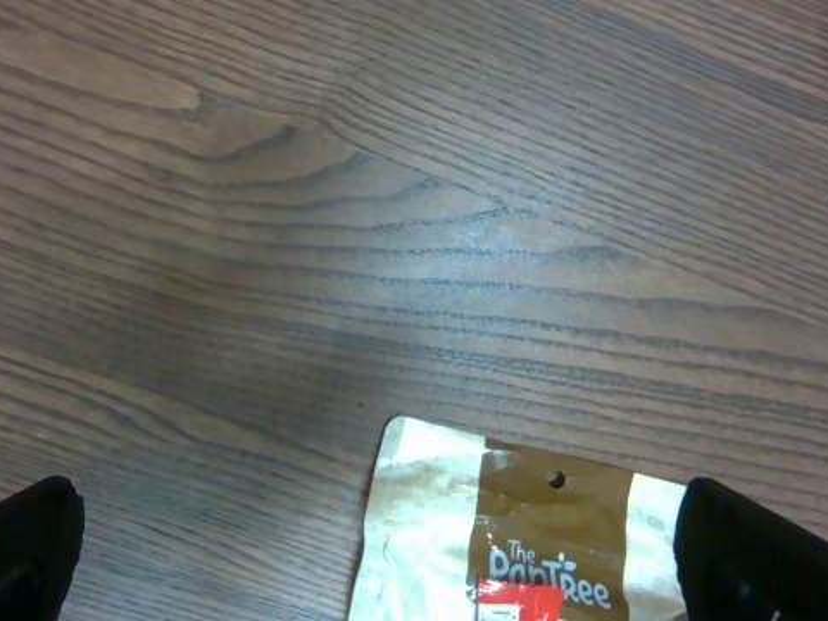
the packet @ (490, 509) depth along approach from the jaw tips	11.2 centimetres.
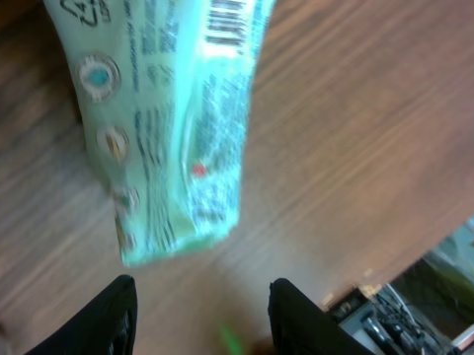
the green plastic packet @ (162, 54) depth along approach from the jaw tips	2.6 centimetres.
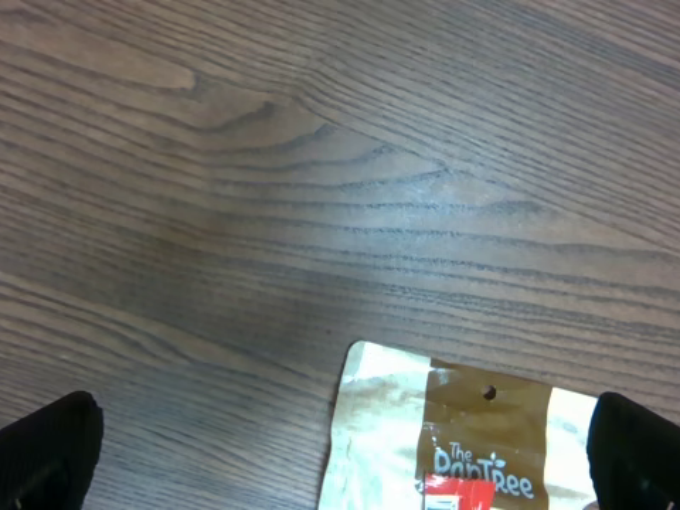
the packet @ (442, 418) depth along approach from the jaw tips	11.2 centimetres.
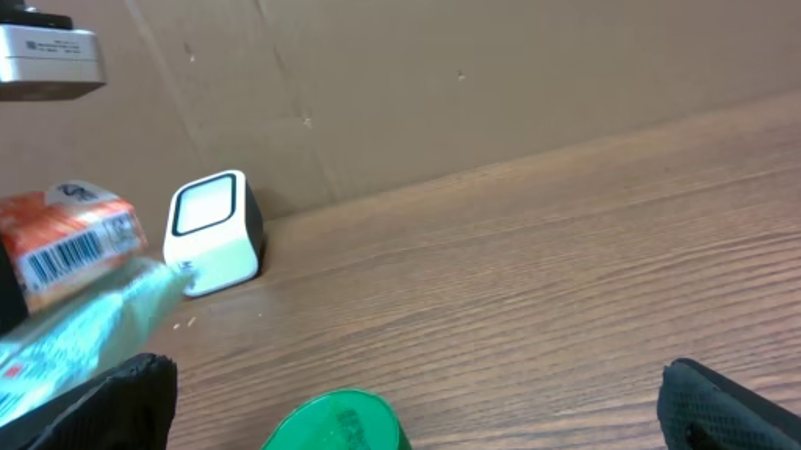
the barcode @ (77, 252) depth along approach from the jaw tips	12.1 centimetres.
